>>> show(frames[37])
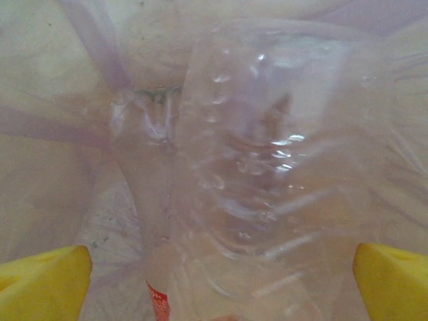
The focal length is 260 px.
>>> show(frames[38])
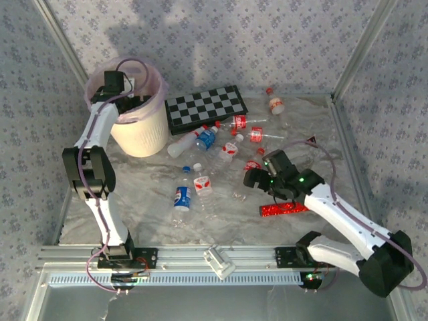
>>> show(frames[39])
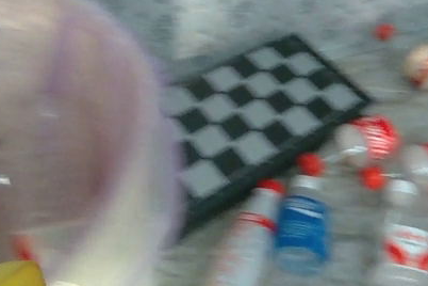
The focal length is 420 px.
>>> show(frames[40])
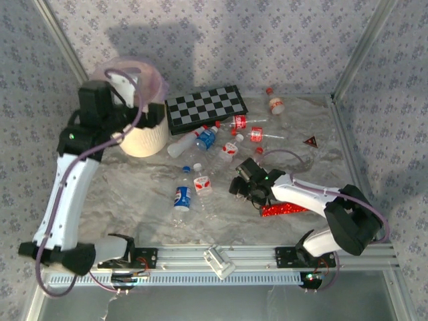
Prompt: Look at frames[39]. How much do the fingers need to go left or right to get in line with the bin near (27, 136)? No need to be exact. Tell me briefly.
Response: 20 centimetres to the left.

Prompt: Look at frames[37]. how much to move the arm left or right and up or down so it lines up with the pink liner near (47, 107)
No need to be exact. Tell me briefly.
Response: Roughly 19 centimetres to the left and 0 centimetres up.

